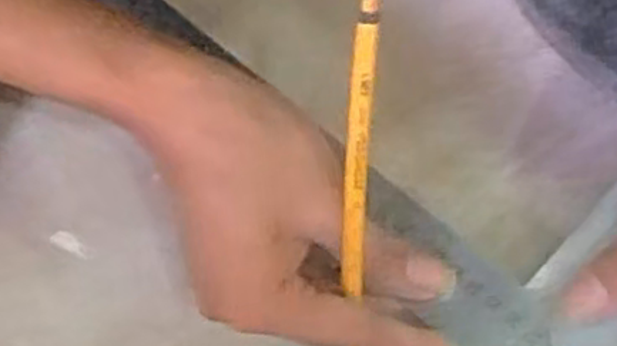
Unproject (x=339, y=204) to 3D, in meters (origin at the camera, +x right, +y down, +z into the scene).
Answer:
(0.012, 0.012, 0.354)

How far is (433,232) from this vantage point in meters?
0.41

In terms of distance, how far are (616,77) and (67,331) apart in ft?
0.89

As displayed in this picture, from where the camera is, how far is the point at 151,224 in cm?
43.9

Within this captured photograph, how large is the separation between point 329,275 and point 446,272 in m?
0.05

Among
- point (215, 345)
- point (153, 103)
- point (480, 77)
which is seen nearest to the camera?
point (153, 103)

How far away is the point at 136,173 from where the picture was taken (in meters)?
0.45

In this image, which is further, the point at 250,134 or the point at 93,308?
the point at 93,308

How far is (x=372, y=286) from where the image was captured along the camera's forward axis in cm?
37.8

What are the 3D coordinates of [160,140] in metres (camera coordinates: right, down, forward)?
(-0.054, -0.012, 0.347)

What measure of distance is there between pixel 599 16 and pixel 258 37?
16.7 centimetres

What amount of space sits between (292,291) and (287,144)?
0.06 metres

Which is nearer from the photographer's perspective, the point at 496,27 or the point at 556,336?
the point at 556,336

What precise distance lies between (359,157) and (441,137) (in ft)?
0.45

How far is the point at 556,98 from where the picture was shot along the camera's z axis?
0.46m

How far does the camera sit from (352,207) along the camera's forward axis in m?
0.35

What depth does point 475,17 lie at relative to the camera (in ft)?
1.59

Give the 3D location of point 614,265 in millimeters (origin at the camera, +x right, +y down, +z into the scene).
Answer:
(118, 36, 366)

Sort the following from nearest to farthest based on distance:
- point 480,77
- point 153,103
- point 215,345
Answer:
point 153,103, point 215,345, point 480,77

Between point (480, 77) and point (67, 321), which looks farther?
point (480, 77)

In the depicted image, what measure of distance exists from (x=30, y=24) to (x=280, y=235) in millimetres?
116

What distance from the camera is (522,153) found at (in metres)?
0.45

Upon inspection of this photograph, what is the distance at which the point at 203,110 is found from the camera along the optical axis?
342mm
